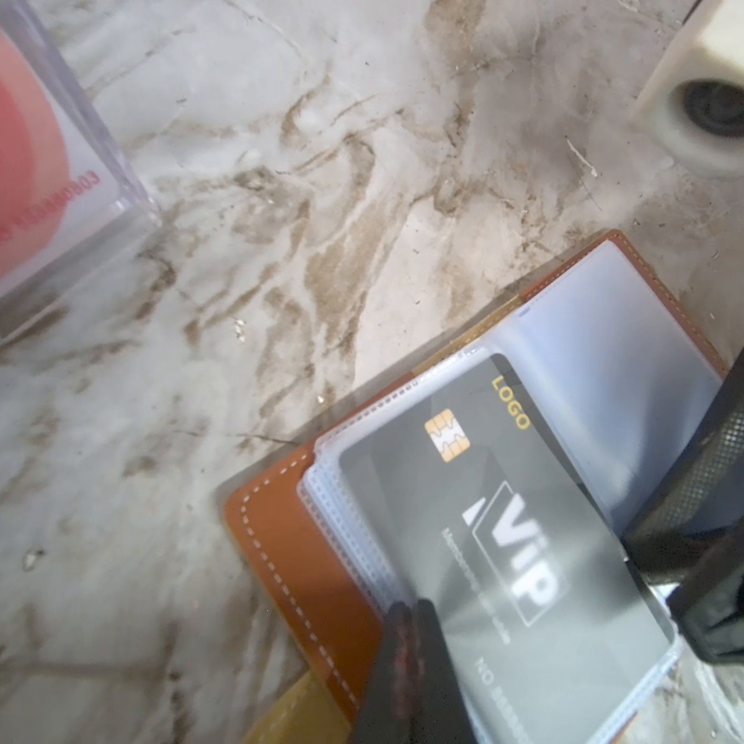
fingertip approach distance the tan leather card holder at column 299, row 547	0.5 in
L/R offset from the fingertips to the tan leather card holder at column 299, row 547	1.0 in left
